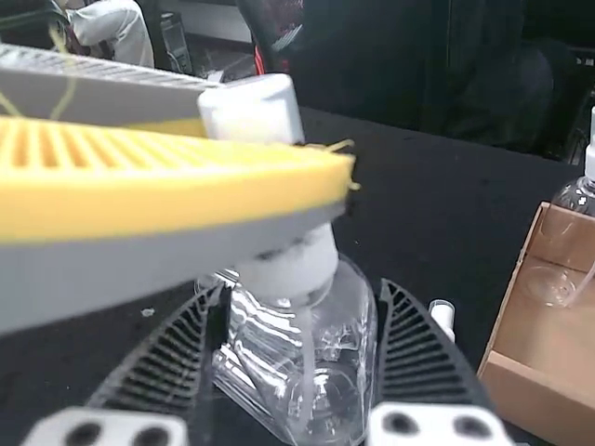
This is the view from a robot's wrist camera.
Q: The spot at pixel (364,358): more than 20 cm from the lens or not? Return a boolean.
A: False
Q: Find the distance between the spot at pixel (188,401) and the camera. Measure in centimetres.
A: 9
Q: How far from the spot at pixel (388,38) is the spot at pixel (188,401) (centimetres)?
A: 69
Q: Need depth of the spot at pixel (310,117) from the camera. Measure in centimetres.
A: 50
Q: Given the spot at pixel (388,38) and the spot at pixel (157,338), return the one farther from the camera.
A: spot at pixel (388,38)
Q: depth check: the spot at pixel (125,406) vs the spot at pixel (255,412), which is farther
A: spot at pixel (255,412)
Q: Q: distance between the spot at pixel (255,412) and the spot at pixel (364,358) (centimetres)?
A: 17
